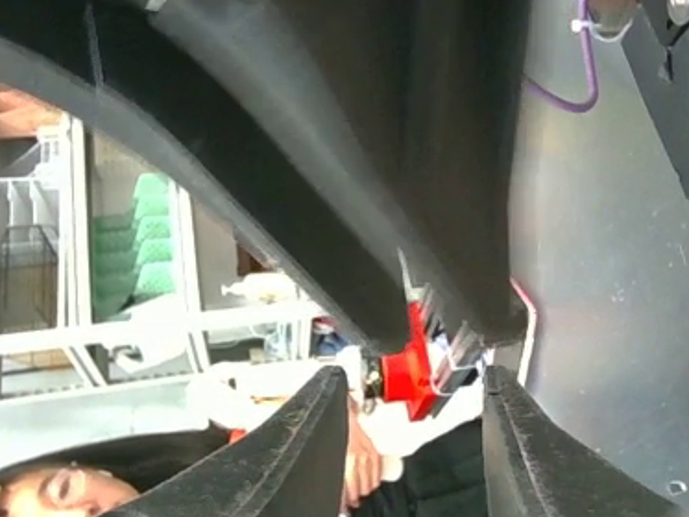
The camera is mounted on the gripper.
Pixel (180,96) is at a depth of 146 mm.
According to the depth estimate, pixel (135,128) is 146 mm from the camera.
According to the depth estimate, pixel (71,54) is 139 mm from the camera.
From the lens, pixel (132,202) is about 2393 mm away.
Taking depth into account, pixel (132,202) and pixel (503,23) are 2360 mm apart.
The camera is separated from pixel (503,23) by 139 mm.
